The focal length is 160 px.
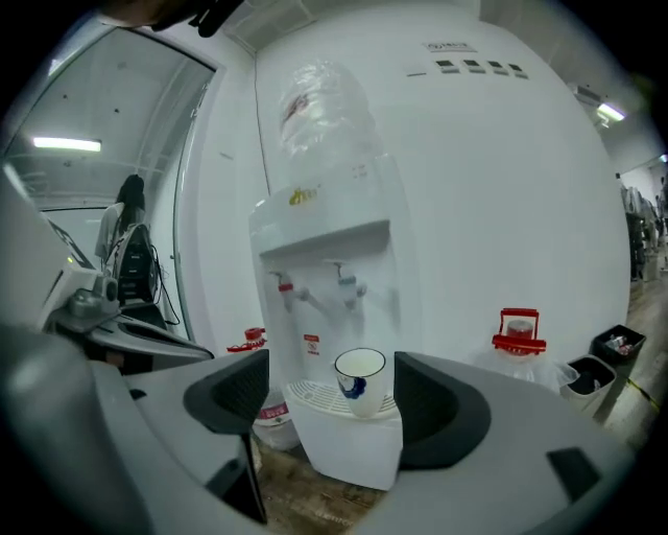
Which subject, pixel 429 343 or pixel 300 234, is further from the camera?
pixel 429 343

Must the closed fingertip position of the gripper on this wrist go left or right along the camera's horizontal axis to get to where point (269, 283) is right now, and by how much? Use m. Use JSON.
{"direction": "left", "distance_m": 0.121}

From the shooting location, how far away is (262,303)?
0.302 m

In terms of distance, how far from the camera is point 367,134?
27.7 centimetres

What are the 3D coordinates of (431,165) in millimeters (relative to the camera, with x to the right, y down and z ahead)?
(287, -305, 367)

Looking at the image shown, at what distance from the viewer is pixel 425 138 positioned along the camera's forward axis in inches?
14.22

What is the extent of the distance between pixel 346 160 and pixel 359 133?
7.5 centimetres

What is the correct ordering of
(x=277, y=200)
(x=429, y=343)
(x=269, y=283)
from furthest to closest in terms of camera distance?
(x=429, y=343) → (x=269, y=283) → (x=277, y=200)

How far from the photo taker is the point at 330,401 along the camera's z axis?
0.845ft

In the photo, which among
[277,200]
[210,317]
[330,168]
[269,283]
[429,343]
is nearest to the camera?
[330,168]

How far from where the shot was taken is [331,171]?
21.7cm

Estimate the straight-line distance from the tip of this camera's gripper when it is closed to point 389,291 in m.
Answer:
0.154

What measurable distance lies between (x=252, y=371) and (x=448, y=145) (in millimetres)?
631

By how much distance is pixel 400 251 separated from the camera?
0.197 m

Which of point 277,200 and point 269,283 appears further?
point 269,283

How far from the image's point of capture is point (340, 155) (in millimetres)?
272

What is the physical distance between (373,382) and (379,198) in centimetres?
25.6

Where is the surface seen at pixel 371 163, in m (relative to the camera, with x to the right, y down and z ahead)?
(0.053, -0.148, 0.192)

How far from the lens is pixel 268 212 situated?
27.6 centimetres

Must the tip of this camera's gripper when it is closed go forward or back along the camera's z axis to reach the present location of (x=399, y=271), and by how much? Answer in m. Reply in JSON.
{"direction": "forward", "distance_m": 0.094}

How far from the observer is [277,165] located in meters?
0.567

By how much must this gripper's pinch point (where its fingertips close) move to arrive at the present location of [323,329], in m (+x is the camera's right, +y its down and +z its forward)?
(-0.012, 0.059, 0.178)

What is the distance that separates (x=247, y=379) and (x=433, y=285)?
463mm

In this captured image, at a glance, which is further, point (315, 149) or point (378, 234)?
point (315, 149)

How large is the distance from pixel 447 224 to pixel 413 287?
0.311 metres

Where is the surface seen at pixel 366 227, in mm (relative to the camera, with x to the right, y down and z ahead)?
(47, -60, 214)

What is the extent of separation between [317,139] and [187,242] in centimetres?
61.5
